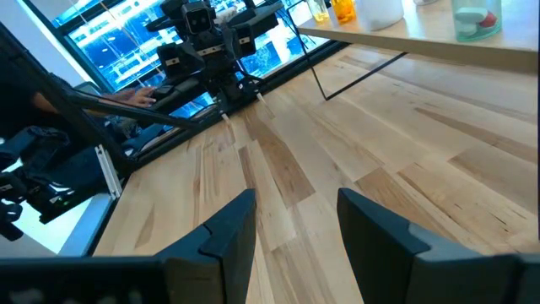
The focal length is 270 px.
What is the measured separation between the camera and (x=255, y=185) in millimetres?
427

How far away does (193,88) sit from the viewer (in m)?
1.04

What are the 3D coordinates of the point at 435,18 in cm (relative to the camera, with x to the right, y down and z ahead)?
(12.9, -10.8, 21.8)

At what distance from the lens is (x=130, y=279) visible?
35 mm

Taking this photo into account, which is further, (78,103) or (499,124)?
(78,103)

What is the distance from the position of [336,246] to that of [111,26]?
388.1cm

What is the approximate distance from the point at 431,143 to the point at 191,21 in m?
0.48

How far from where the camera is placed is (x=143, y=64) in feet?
11.36

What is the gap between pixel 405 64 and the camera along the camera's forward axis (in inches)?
20.11

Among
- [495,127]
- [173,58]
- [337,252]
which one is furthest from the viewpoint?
[173,58]

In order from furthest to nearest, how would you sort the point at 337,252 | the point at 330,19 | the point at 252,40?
the point at 252,40 → the point at 330,19 → the point at 337,252

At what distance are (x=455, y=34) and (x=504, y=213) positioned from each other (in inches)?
6.05

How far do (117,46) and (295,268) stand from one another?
3853mm

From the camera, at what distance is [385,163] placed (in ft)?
1.09

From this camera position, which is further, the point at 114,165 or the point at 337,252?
the point at 114,165

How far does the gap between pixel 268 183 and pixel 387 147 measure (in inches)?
6.89

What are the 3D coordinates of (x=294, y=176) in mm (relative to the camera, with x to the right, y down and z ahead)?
(28, 35, 395)

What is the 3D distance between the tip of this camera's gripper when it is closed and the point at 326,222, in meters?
0.21

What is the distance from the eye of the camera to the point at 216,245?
2.48 inches

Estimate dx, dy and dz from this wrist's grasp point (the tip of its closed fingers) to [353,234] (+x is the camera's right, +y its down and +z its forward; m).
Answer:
(0.015, 0.008, -0.020)

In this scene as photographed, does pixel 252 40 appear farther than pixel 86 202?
No

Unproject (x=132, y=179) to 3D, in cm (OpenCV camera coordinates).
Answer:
(-37.5, 7.1, 71.3)

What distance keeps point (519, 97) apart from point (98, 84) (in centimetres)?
398.6

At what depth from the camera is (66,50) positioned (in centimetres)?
310.1

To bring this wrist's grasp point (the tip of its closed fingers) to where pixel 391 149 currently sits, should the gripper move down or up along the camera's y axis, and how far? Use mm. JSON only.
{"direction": "up", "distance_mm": 23}

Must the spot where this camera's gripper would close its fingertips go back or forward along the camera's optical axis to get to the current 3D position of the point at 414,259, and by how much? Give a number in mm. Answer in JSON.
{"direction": "back", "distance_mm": 52}

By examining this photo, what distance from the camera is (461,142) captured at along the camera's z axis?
0.30 meters
